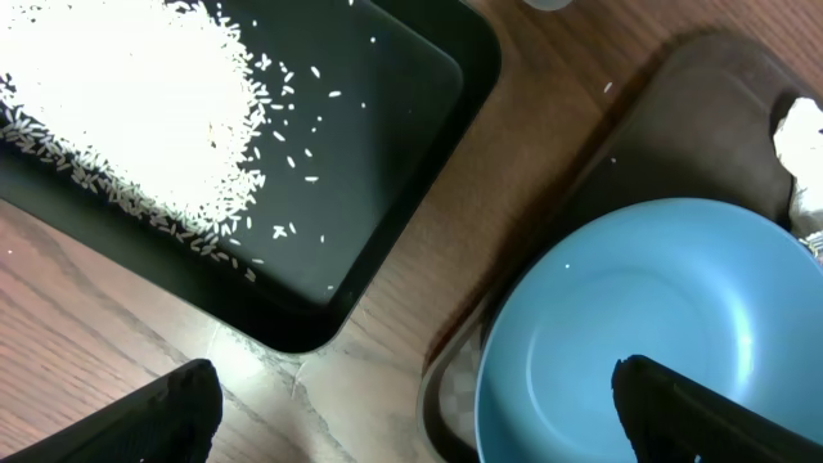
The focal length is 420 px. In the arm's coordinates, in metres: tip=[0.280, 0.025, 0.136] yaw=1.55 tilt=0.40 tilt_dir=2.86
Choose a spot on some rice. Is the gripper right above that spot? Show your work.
Rice: pixel (116, 104)
Going straight down, the gripper lands at: (384, 273)
Gap right in the picture ≈ -0.142 m
Gap up in the picture ≈ 0.090 m
Picture right, in the arm's axes = (cos(yaw), sin(yaw)) = (cos(1.55), sin(1.55)) = (0.021, 1.000)
Picture up, in the arm's axes = (-sin(yaw), cos(yaw)) = (-1.000, 0.021)
Move = gap right · picture right + gap up · picture up = -0.142 · (0.021, 1.000) + 0.090 · (-1.000, 0.021) = (-0.093, -0.140) m
New position = tip + move = (0.280, 0.025) + (-0.093, -0.140) = (0.187, -0.115) m
Length of the move = √((-0.093)² + (-0.140)²) = 0.168 m
Lined up (within 0.02 m)? 0.168 ≥ 0.02, so no
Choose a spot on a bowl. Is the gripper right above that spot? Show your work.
Bowl: pixel (643, 336)
Going straight down, the gripper lands at: (384, 273)
Gap right in the picture ≈ 0.158 m
Gap up in the picture ≈ -0.039 m
Picture right, in the arm's axes = (cos(yaw), sin(yaw)) = (cos(1.55), sin(1.55)) = (0.021, 1.000)
Picture up, in the arm's axes = (-sin(yaw), cos(yaw)) = (-1.000, 0.021)
Move = gap right · picture right + gap up · picture up = 0.158 · (0.021, 1.000) + (-0.039) · (-1.000, 0.021) = (0.042, 0.157) m
New position = tip + move = (0.280, 0.025) + (0.042, 0.157) = (0.322, 0.182) m
Length of the move = √(0.042² + 0.157²) = 0.163 m
Lined up (within 0.02 m)? 0.163 ≥ 0.02, so no
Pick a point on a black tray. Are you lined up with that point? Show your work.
Black tray: pixel (385, 193)
Going straight down, the gripper lands at: (384, 273)
Gap right in the picture ≈ 0.000 m
Gap up in the picture ≈ 0.045 m
Picture right, in the arm's axes = (cos(yaw), sin(yaw)) = (cos(1.55), sin(1.55)) = (0.021, 1.000)
Picture up, in the arm's axes = (-sin(yaw), cos(yaw)) = (-1.000, 0.021)
Move = gap right · picture right + gap up · picture up = 0.000 · (0.021, 1.000) + 0.045 · (-1.000, 0.021) = (-0.045, 0.001) m
New position = tip + move = (0.280, 0.025) + (-0.045, 0.001) = (0.235, 0.026) m
Length of the move = √((-0.045)² + 0.001²) = 0.045 m
Lined up (within 0.02 m)? 0.045 ≥ 0.02, so no
